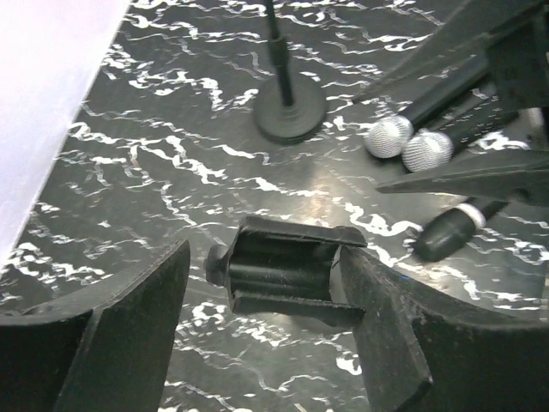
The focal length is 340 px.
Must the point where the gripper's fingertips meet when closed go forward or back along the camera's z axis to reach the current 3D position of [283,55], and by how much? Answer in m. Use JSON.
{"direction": "forward", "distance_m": 0.220}

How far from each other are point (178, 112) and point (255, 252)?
0.434 m

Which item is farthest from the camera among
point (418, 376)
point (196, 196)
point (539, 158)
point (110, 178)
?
point (110, 178)

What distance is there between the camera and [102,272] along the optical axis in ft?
1.558

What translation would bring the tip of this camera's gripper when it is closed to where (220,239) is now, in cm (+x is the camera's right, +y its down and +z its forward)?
(-6.4, 2.3, 31.0)

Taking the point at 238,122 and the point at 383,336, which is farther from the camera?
the point at 238,122

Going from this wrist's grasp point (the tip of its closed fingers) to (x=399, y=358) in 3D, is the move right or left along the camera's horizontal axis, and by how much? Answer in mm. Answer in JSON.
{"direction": "right", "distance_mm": 36}

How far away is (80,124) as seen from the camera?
546 millimetres

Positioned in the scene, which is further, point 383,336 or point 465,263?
point 465,263

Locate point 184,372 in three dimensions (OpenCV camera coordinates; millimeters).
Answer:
(-107, 208, 423)

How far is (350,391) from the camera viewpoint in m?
0.389

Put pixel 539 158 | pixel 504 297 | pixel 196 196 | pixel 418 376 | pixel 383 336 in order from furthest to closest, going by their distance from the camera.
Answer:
pixel 196 196 → pixel 504 297 → pixel 539 158 → pixel 383 336 → pixel 418 376

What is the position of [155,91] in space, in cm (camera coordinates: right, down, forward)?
(-18.1, -18.9, 53.8)

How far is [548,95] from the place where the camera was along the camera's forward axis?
0.152 m

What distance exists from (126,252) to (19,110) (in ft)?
0.823

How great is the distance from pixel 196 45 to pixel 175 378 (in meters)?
0.499

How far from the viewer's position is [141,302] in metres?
0.098

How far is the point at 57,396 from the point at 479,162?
0.199 meters

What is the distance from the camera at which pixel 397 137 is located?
1.335ft

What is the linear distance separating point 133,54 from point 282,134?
311 millimetres

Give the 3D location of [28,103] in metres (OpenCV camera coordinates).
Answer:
(-0.345, -0.152, 0.478)

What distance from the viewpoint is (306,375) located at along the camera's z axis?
1.312 ft

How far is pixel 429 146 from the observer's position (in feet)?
1.296

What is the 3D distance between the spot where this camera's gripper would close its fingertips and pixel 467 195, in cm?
11.1

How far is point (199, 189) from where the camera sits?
48.3 centimetres

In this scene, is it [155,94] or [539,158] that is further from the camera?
[155,94]

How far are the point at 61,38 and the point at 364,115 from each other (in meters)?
0.463
